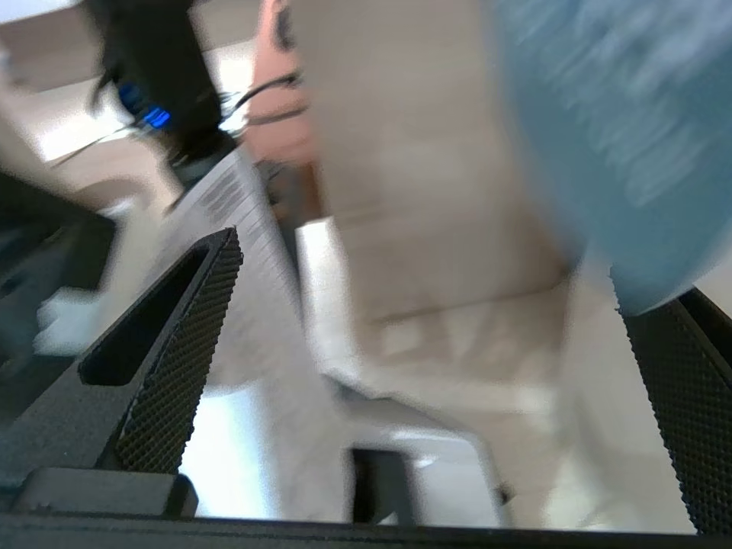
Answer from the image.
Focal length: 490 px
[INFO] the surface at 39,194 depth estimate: 184 mm
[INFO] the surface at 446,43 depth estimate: 663 mm
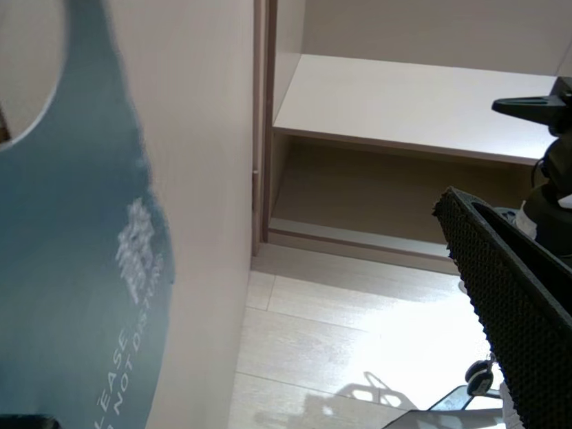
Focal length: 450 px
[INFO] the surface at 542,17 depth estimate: 1396 mm
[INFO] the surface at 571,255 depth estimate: 654 mm
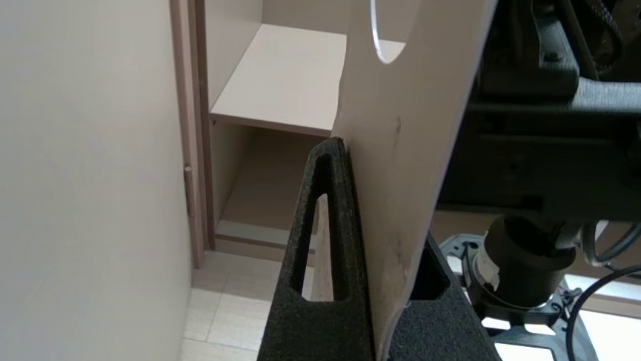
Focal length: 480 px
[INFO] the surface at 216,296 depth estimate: 1135 mm
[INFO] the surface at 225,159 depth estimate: 1168 mm
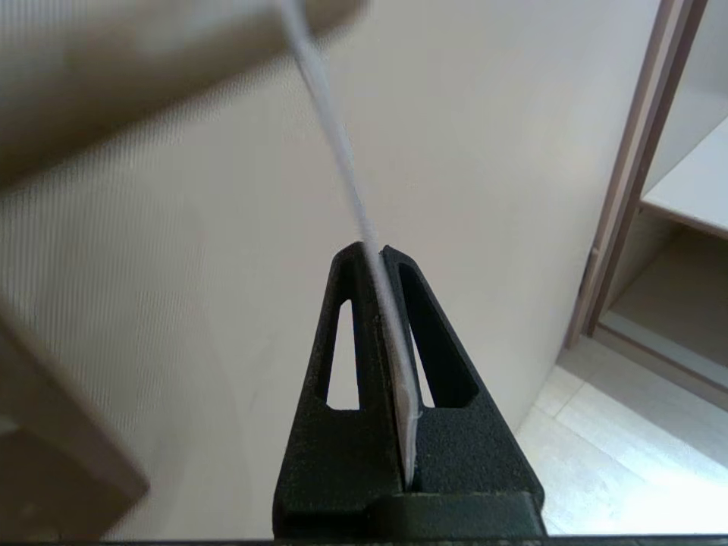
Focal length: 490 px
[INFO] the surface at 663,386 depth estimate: 1135 mm
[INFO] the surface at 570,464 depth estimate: 1035 mm
